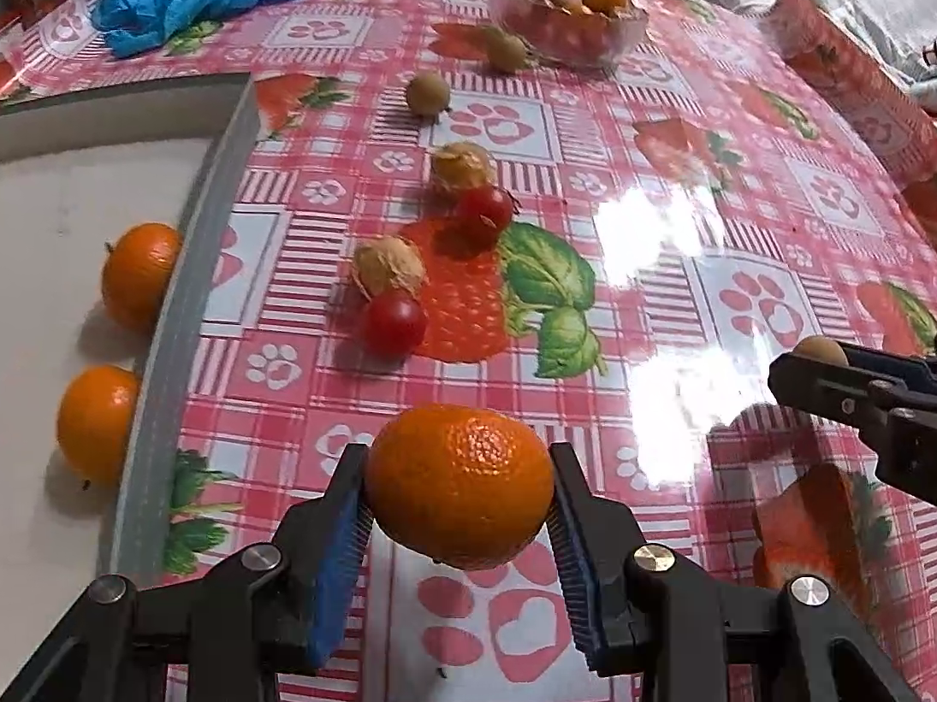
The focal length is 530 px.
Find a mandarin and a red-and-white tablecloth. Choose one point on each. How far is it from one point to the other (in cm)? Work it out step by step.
Mandarin: at (459, 486), depth ≈ 9.1 cm
Red-and-white tablecloth: at (755, 217), depth ≈ 26.4 cm
Offset in the image plane ≈ 19.1 cm
Depth offset = 26.4 − 9.1 = 17.3 cm
Distance = √(offset in the image plane² + depth offset²) = √(19.1² + 17.3²) = 25.8 cm
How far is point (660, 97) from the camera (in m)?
0.338
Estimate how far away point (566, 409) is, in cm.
17.8
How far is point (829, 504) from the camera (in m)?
0.160
